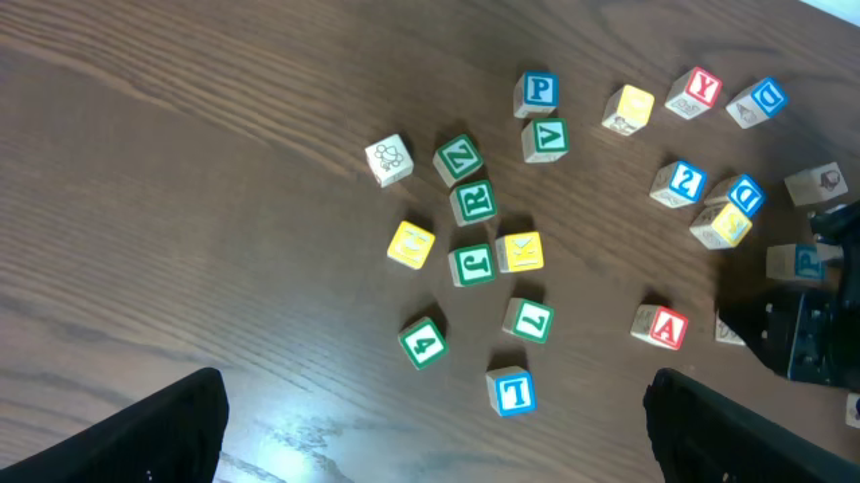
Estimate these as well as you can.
With y measured upward from the image's bottom edge, which of the yellow cube @ <413, 240> or the red-edged block @ <659, 328> comes first when sorting by y descending? The yellow cube
Which appears later when sweeping across the photo from right to left, the red-edged block @ <659, 328> or the yellow cube @ <413, 240>? The yellow cube
Swiping the red-edged block @ <659, 328> toward the gripper: right or left, from the camera's view? Left
